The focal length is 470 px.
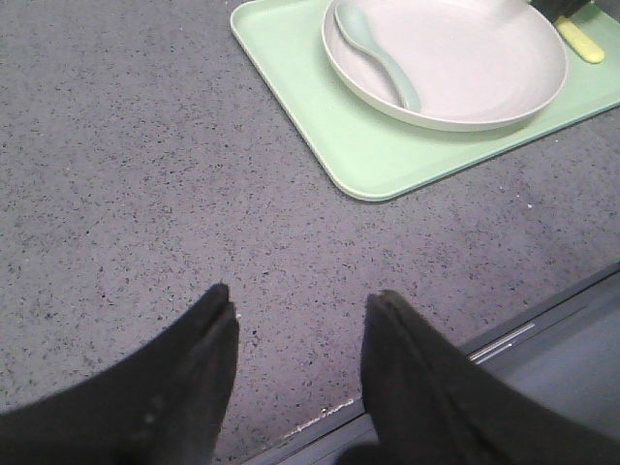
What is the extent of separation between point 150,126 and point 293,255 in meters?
0.167

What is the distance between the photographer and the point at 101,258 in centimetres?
32.0

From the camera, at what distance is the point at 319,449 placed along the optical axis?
0.260 meters

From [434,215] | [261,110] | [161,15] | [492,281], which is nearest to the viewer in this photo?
[492,281]

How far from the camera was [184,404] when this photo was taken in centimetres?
7.7

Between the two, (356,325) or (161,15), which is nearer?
(356,325)

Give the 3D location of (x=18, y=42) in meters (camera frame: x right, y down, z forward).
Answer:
(-0.270, -0.156, 0.443)

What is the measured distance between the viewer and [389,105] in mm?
383

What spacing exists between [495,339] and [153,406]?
281mm

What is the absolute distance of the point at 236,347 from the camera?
11.3cm

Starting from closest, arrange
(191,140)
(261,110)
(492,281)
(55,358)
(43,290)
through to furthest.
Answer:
(55,358), (43,290), (492,281), (191,140), (261,110)

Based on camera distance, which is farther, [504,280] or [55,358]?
[504,280]

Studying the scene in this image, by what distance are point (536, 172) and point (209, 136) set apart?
0.267 meters

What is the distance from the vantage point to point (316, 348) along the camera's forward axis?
29.3 centimetres

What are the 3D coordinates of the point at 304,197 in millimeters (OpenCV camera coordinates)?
(-5, -11, 359)

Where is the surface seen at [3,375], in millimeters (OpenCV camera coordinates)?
(-176, 94, 274)

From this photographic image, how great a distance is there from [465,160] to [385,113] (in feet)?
0.248

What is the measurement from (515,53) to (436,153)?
0.534 feet

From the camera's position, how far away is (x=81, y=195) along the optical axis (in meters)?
0.349

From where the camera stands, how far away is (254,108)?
16.17 inches

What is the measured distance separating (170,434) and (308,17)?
1.554 ft

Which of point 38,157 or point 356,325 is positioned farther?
point 38,157

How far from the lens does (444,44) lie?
0.470 metres
